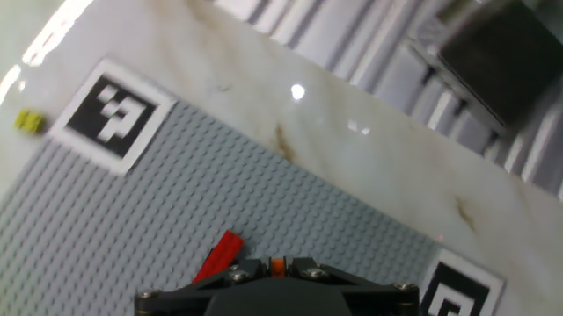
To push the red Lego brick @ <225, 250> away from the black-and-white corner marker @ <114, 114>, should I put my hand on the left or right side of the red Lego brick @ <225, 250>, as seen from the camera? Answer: Left.
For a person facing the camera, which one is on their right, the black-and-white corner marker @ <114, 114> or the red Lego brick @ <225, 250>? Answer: The black-and-white corner marker.
